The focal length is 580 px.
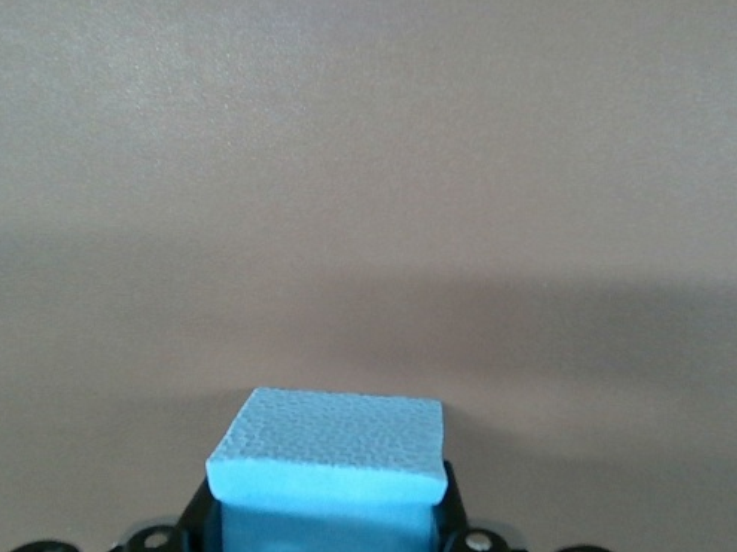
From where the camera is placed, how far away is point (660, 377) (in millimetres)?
180

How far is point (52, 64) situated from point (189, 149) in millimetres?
49

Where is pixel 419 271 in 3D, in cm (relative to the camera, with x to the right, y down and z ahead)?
(1.6, -0.1, 17.9)

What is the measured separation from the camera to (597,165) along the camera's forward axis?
172 mm

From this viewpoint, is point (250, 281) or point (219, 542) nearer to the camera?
point (219, 542)

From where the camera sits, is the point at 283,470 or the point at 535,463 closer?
the point at 283,470

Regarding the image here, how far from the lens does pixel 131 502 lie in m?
0.196

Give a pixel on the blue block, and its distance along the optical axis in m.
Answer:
[326,512], 0.138 m

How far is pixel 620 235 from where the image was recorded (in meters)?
0.174

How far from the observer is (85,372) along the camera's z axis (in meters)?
0.190

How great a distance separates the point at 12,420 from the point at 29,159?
8.8 centimetres

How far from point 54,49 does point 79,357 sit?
0.319 feet

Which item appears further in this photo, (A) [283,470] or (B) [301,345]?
(B) [301,345]

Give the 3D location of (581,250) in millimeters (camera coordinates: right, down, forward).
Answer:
(65, -8, 176)

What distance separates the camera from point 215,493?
13.5 centimetres

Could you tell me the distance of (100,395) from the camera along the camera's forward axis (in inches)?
7.53

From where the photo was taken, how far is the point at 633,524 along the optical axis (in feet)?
0.614

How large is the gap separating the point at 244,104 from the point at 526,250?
9.7 cm
